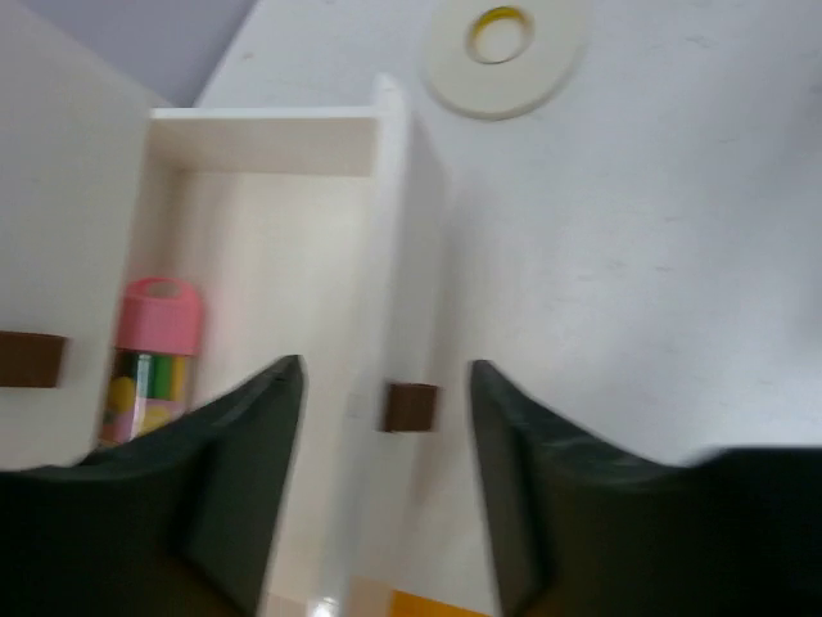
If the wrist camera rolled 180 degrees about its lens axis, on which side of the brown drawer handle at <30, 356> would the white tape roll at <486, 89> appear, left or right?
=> left
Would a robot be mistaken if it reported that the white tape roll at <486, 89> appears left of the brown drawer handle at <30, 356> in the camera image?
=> yes
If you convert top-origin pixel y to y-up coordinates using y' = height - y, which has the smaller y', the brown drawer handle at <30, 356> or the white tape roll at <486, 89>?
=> the brown drawer handle
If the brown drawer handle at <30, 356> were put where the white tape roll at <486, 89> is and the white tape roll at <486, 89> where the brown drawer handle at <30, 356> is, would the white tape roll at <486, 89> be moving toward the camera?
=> yes
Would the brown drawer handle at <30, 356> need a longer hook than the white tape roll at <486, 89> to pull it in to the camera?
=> no
